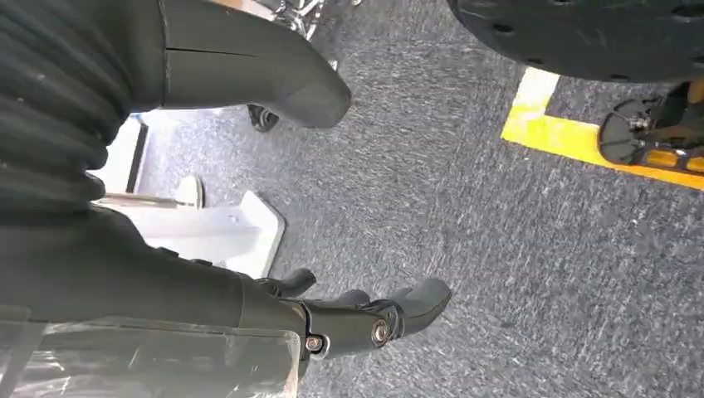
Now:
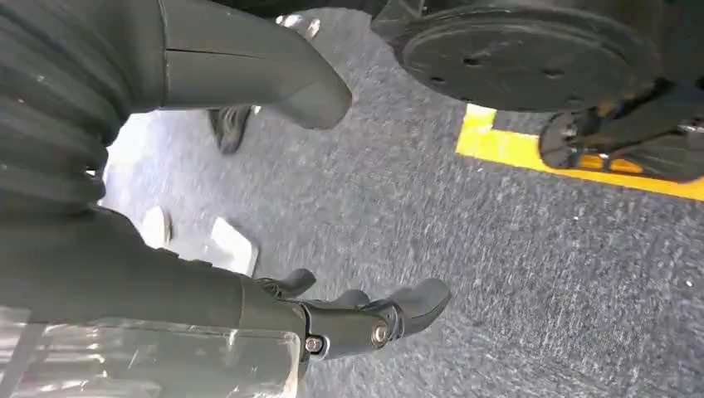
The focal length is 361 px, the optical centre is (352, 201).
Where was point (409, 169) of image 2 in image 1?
[447, 154]
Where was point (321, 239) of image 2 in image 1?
[348, 220]
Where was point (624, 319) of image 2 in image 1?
[681, 341]
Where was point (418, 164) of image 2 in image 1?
[456, 149]
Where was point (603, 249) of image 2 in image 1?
[664, 260]
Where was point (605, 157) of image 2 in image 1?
[682, 154]
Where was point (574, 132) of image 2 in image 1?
[646, 122]
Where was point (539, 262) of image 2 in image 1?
[584, 266]
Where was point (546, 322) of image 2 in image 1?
[585, 333]
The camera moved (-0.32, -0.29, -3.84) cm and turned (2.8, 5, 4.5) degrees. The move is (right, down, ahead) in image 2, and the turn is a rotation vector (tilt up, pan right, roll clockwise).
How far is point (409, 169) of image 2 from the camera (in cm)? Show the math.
In image 1: (447, 154)
Lens distortion: small
Without the rotation = (447, 154) rotated by (-2.8, -5, -4.5) degrees = (410, 167)
Shift in y = 167 - 169 = -2 px, too small to triangulate
Depth by eye ≈ 82.3 cm
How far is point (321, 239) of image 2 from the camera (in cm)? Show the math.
In image 1: (348, 220)
Lens distortion: small
Without the rotation = (348, 220) rotated by (-2.8, -5, -4.5) degrees = (319, 239)
Shift in x = 319 - 321 = -2 px, too small to triangulate
Depth by eye ≈ 100.3 cm
